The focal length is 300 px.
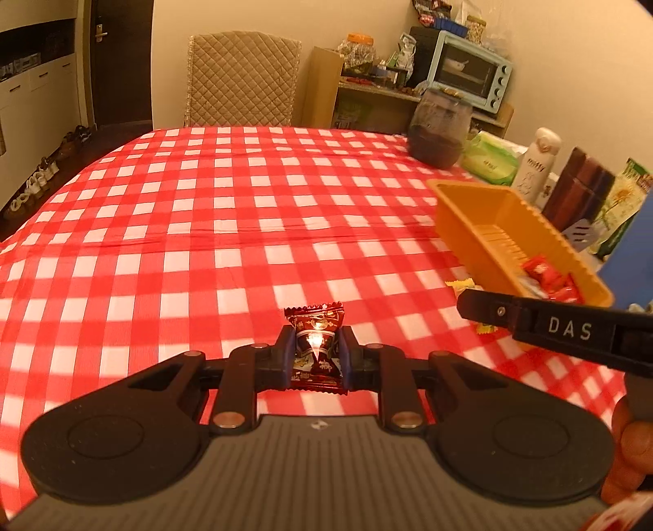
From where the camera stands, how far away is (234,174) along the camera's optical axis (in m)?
0.44

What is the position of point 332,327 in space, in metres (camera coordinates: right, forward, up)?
(0.007, 0.150, -0.035)

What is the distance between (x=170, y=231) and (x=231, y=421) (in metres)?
0.31

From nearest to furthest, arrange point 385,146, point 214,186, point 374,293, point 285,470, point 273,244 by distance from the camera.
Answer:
1. point 285,470
2. point 374,293
3. point 273,244
4. point 214,186
5. point 385,146

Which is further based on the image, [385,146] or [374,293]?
[385,146]

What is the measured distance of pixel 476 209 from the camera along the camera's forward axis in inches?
16.94

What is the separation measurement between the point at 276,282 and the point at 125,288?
0.15m

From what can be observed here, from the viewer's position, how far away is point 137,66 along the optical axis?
79.39 inches

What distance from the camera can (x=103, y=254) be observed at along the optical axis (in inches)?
10.92

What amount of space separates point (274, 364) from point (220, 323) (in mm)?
169

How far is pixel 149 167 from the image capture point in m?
0.42

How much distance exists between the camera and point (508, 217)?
0.45m

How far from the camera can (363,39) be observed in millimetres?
1022

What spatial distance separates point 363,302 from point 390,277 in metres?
0.05

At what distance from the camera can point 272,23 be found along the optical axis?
101.1 centimetres

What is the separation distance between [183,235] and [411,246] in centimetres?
27.5

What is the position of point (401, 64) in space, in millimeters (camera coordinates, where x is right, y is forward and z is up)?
(372, 1123, 861)

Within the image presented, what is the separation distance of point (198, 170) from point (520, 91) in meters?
1.44

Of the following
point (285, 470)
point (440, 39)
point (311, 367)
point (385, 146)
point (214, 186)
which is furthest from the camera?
point (440, 39)

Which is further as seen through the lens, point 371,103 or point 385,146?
point 371,103

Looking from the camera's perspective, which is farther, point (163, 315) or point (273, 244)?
point (273, 244)

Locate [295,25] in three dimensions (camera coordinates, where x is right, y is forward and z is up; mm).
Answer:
(-99, 1038, 1008)

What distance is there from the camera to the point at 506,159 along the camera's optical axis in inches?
23.05
